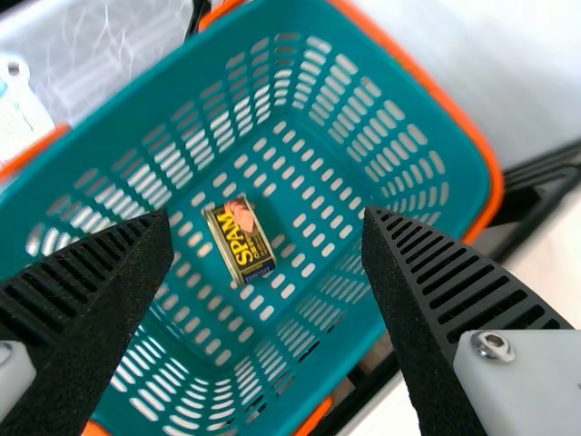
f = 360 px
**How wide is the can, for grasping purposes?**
0.053 m

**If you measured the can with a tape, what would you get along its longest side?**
0.090 m

